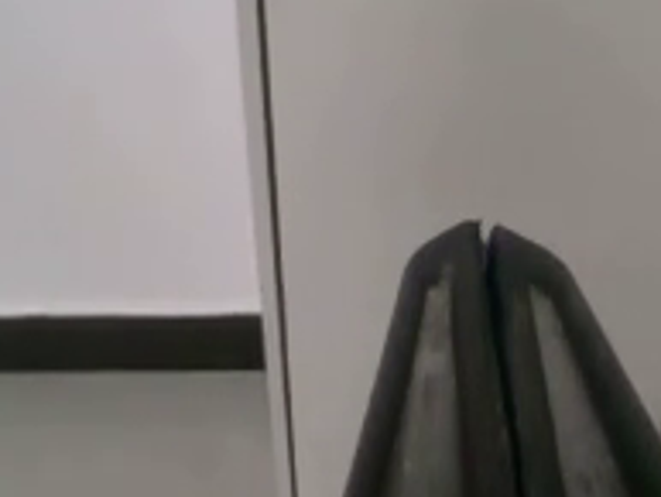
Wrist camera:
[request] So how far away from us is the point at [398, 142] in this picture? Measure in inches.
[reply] Roughly 20.4 inches from the viewpoint.
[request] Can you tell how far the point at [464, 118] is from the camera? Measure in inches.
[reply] Maybe 20.1 inches.
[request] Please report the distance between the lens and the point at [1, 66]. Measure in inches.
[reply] I'd say 31.8 inches.
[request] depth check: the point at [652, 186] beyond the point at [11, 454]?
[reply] No.
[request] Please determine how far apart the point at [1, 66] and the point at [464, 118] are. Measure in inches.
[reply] ~16.5 inches
